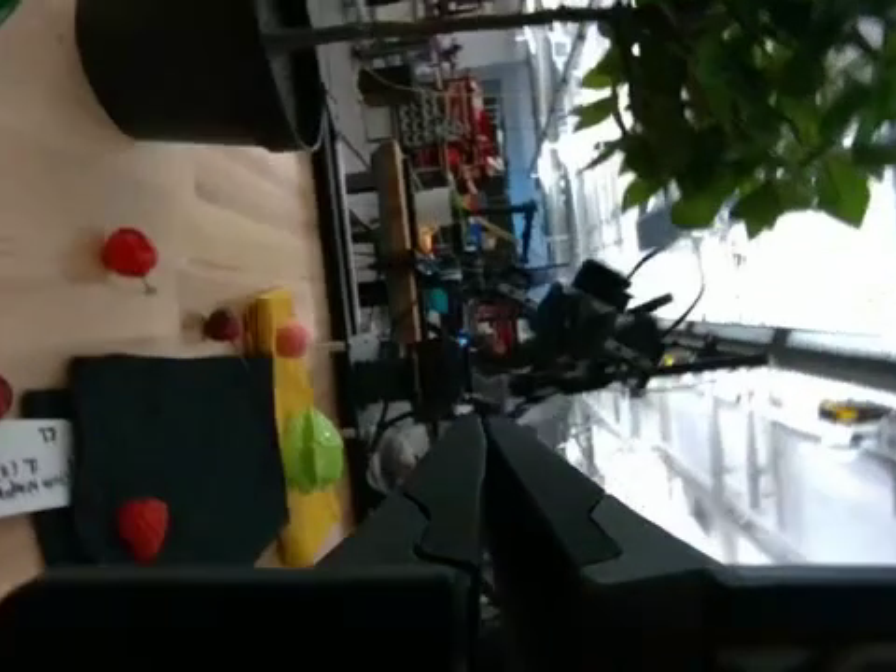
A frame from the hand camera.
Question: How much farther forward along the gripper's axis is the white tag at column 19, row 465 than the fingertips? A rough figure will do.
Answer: About 103 millimetres along the axis.

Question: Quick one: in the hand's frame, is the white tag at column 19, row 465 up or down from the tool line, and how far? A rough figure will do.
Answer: Roughly 68 millimetres down.

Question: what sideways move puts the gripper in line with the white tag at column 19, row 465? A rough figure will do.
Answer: About 171 millimetres to the left, I think.

